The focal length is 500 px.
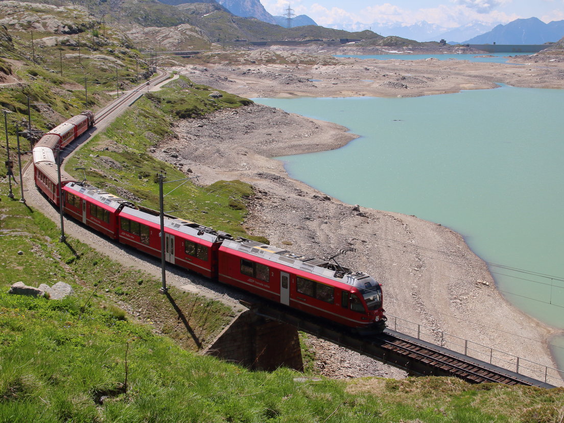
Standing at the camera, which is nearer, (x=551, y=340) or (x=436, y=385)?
(x=436, y=385)

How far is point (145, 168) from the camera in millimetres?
67313

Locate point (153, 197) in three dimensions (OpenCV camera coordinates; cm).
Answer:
(-1408, -148, 5513)

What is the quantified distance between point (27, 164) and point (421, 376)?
169 ft

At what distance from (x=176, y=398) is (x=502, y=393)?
1227cm

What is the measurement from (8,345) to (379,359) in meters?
16.0

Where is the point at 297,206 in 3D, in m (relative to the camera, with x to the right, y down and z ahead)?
(1.90, -0.59, 61.31)

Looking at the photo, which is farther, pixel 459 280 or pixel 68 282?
pixel 459 280

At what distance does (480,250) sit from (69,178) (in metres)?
41.5

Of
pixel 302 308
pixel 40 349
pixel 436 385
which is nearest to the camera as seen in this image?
pixel 40 349

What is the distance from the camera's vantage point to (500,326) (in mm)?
38062

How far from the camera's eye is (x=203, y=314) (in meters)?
27.9

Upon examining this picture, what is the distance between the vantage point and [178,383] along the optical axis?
15.0 metres

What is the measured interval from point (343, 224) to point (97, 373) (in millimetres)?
44585

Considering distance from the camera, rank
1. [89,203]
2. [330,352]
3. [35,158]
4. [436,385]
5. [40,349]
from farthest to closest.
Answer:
[35,158]
[89,203]
[330,352]
[436,385]
[40,349]

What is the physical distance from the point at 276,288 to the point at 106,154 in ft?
154

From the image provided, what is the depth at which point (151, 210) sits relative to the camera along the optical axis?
36.5 meters

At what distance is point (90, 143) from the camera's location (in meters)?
69.9

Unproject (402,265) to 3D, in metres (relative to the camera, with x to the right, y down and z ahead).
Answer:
(11.25, 5.04, 47.03)

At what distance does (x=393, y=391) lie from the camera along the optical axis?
19.7 metres

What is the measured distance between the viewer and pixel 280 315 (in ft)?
89.0

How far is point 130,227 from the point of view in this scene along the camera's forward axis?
35438 millimetres

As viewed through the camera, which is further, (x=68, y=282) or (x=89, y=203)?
(x=89, y=203)
